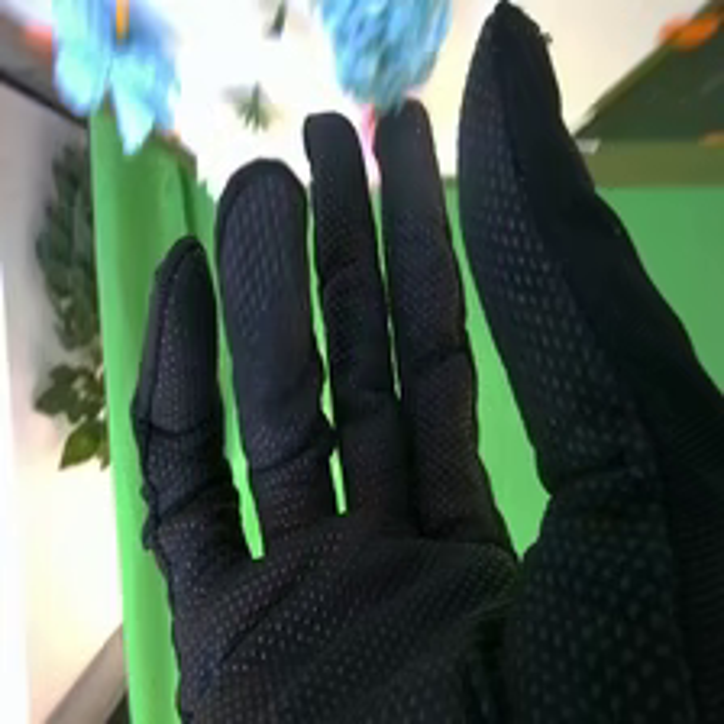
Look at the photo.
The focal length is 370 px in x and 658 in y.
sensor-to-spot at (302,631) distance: 3 in
